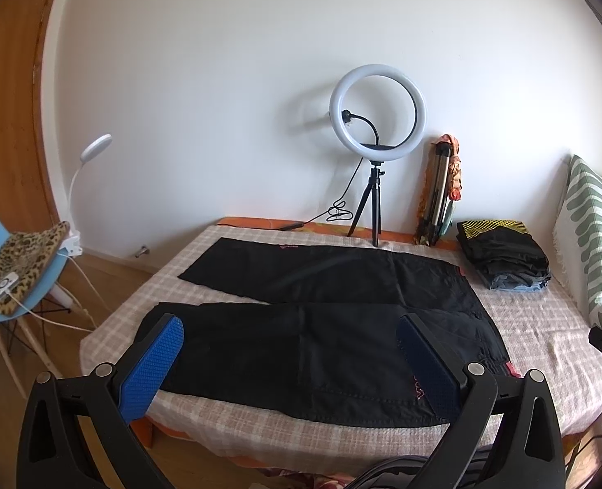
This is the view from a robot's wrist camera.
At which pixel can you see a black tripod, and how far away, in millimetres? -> (375,198), 647 millimetres
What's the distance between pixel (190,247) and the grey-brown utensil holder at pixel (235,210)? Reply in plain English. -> I can't find the grey-brown utensil holder in this picture.
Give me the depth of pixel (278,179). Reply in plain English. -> Around 772 millimetres.
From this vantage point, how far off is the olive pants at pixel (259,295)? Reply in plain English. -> I can't tell, because I don't see any olive pants.
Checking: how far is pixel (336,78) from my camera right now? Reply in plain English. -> 587 millimetres from the camera.
